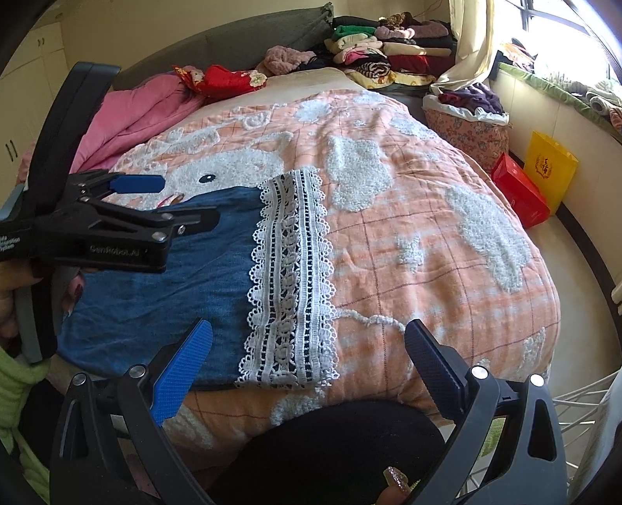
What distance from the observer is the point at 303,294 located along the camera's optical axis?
0.545ft

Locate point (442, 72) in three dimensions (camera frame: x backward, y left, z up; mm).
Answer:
(-1087, -887, 1214)

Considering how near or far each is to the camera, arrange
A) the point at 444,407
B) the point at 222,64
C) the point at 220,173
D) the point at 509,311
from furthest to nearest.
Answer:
the point at 222,64 > the point at 220,173 > the point at 509,311 > the point at 444,407

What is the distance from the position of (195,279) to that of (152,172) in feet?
1.22

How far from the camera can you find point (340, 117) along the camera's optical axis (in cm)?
43.6

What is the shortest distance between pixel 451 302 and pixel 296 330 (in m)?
0.12

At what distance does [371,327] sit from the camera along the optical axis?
0.546 ft

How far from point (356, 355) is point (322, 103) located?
0.61 m

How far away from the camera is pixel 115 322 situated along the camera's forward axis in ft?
0.60

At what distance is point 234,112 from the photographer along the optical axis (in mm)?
594

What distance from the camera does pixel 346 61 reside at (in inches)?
47.91

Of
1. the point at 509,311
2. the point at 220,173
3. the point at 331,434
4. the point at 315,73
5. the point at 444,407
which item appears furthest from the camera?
the point at 315,73

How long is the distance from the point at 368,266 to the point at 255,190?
14.5 cm

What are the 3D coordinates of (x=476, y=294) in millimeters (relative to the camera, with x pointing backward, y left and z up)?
(-164, -139, -35)

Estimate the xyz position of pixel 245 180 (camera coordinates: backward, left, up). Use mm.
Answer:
(-303, 88, 96)

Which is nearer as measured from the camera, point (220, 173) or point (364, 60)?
point (220, 173)

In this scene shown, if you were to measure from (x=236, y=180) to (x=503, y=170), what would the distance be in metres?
1.08

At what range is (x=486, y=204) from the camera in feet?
0.76

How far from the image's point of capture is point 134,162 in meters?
0.49

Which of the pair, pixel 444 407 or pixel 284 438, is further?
pixel 284 438

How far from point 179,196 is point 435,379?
1.236 ft

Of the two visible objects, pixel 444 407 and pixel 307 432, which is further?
pixel 307 432

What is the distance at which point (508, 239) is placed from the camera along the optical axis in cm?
19.2
